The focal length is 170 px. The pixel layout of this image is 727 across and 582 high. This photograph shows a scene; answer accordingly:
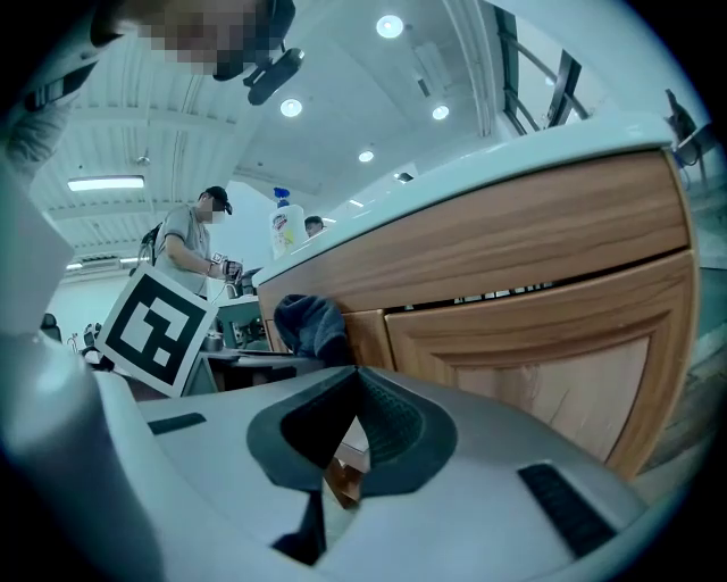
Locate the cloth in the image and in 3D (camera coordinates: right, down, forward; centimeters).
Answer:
(308,324), at (-6.0, 4.3, 18.5)

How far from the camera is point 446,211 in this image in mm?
112

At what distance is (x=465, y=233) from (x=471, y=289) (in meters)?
0.039

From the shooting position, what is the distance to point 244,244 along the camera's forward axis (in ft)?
10.026

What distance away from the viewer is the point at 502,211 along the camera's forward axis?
90 millimetres

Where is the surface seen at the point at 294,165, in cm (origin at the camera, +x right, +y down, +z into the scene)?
(-200.7, -361.4, 431.7)

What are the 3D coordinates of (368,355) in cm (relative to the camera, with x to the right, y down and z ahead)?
(0.7, 7.1, 17.0)

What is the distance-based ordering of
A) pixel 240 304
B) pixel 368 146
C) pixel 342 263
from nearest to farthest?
pixel 342 263 < pixel 240 304 < pixel 368 146

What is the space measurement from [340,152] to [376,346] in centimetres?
587.7

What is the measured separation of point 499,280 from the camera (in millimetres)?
97

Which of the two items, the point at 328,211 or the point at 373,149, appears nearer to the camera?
the point at 373,149

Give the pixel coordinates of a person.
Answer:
(193, 246)

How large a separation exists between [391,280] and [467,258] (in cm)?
6.3

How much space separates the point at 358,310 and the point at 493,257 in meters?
0.127

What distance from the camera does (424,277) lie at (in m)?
0.129

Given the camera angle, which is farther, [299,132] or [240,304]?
[299,132]

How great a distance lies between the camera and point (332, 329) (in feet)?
0.548

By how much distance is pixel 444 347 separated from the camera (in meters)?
0.123

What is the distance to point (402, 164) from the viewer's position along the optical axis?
16.958 ft
